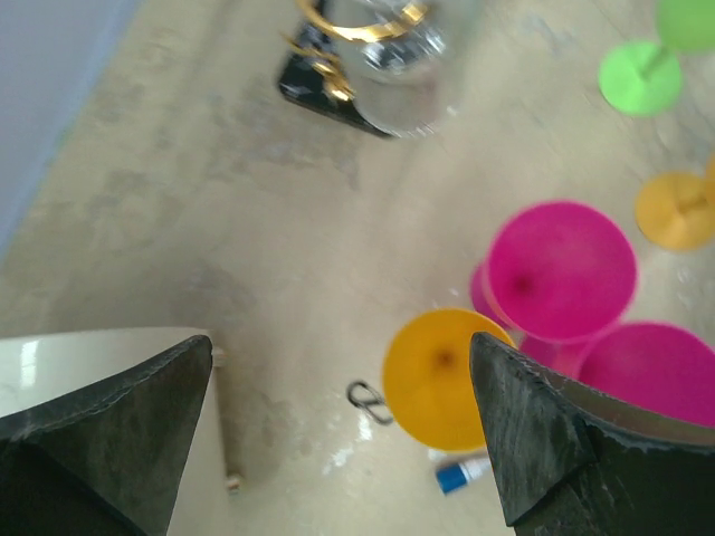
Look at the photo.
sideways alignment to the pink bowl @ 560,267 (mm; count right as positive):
+151
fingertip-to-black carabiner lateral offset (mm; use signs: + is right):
+9
